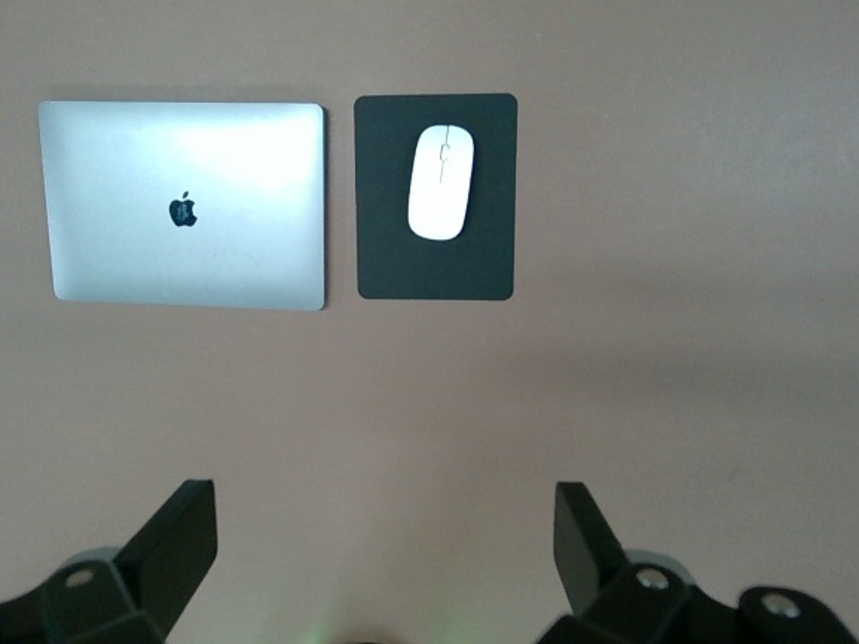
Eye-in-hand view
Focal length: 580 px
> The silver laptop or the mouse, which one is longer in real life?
silver laptop
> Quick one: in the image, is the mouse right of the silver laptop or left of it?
right
